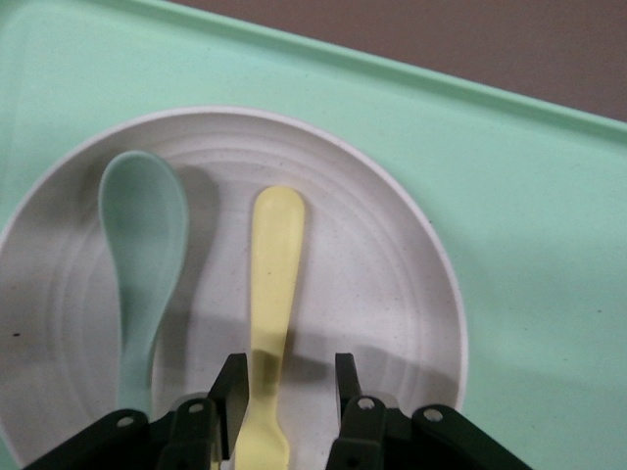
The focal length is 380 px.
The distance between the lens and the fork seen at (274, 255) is 16.1 cm.
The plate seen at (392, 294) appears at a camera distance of 17.3 cm.
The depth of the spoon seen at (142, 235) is 16.5 cm.
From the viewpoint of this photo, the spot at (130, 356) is 16.6 cm away.
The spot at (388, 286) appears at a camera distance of 17.2 cm.
